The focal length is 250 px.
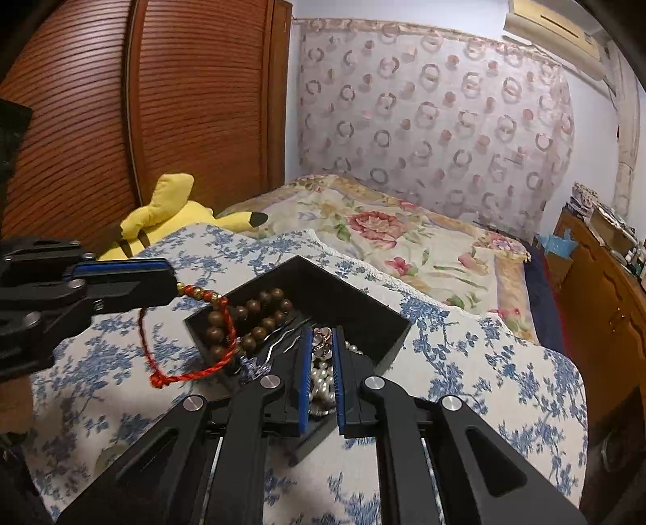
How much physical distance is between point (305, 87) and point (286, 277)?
2192 mm

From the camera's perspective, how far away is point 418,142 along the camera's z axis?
1.620m

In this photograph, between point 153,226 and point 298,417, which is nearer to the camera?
point 298,417

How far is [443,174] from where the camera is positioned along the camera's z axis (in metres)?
1.660

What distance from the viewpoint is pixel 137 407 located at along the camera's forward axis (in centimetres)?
15.2

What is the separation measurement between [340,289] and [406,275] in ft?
2.023

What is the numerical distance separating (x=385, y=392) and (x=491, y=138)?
2022 mm

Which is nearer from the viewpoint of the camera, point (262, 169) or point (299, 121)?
point (262, 169)

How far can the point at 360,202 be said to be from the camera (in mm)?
1243

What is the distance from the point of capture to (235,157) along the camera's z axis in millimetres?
1033

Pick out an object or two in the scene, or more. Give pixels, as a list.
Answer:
- red cord bracelet (190, 356)
- blue floral cloth (355, 492)
- black box (387, 342)

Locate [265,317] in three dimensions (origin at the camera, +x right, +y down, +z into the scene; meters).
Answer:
(-0.052, 0.042, 0.224)

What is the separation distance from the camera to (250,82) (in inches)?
34.87

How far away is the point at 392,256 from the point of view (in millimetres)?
864

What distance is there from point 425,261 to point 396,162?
126.5 cm

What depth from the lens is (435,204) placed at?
5.981 feet

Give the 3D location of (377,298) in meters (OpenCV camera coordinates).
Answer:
(0.065, 0.030, 0.284)

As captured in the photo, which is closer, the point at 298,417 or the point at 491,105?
the point at 298,417
